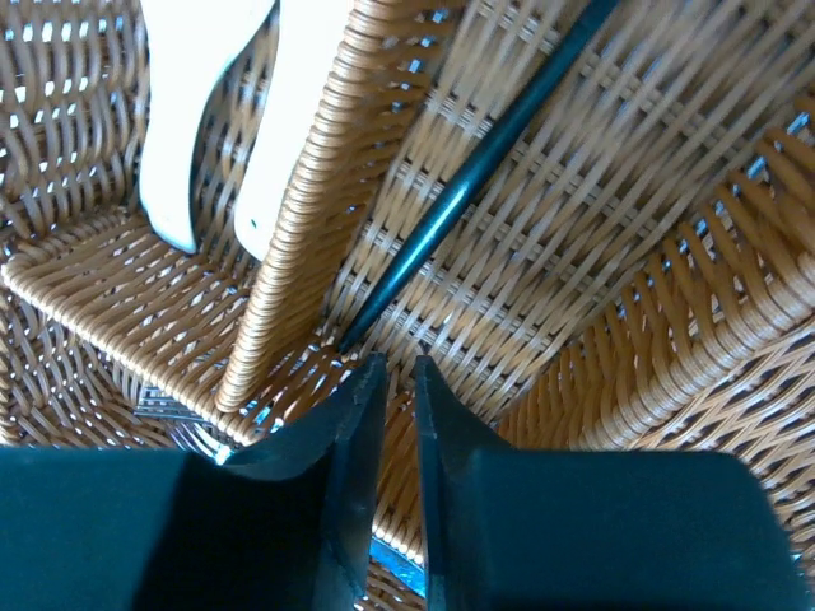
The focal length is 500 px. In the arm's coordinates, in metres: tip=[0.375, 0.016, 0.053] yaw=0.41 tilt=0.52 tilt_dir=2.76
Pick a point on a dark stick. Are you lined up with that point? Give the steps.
Dark stick: at (442, 215)
Where the gripper would land: (435, 317)
Gap right in the picture ~ 0.004 m
Gap up in the picture ~ 0.039 m
Picture right, in the arm's axes = (cos(yaw), sin(yaw)) = (cos(0.41), sin(0.41)) = (0.917, 0.399)
Picture up, in the arm's axes = (-sin(yaw), cos(yaw)) = (-0.399, 0.917)
Move = gap right * picture right + gap up * picture up = 0.004 * (0.917, 0.399) + 0.039 * (-0.399, 0.917) = (-0.012, 0.037) m
Target = tip + move = (0.375, 0.016) + (-0.012, 0.037) = (0.363, 0.053) m
Distance to move = sqrt((-0.012)**2 + 0.037**2) = 0.039 m
Lined up (within 0.02 m)? 0.039 >= 0.02, so no
